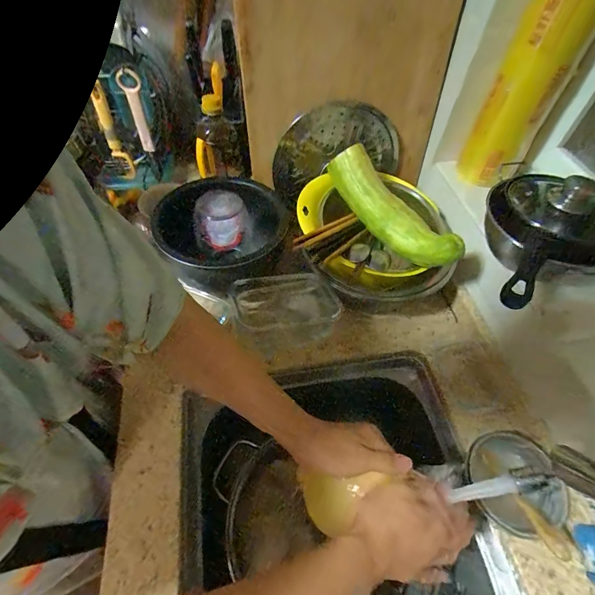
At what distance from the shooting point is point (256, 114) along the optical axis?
27.86 inches

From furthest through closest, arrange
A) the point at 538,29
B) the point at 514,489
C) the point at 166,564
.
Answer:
the point at 538,29 > the point at 166,564 > the point at 514,489

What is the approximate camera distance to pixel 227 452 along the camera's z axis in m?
0.508

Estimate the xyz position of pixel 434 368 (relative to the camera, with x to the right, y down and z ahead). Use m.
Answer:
(0.229, 0.118, 0.582)

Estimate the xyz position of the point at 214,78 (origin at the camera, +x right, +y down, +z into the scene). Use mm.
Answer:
(-152, -400, 637)

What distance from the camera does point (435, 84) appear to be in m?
0.625

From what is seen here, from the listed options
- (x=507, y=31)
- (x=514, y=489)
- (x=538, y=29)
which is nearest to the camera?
(x=514, y=489)

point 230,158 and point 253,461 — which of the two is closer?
point 253,461

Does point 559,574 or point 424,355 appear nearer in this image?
point 559,574

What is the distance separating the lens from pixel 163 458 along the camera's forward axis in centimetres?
49.2

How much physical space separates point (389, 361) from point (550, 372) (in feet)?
0.794

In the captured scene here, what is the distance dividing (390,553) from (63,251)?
368 millimetres

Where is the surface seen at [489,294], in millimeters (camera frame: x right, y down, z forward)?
(313, -4, 567)

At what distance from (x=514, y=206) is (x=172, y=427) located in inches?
23.14

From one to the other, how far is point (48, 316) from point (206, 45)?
61.6 cm

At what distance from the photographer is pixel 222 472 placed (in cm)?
49.4

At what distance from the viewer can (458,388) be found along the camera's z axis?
1.844 ft

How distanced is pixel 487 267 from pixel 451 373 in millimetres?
181

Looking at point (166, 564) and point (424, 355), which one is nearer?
point (166, 564)

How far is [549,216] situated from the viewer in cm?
46.7

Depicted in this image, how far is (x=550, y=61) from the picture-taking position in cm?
57.5

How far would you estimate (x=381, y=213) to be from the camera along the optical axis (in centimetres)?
56.7

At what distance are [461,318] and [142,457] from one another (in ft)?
1.824
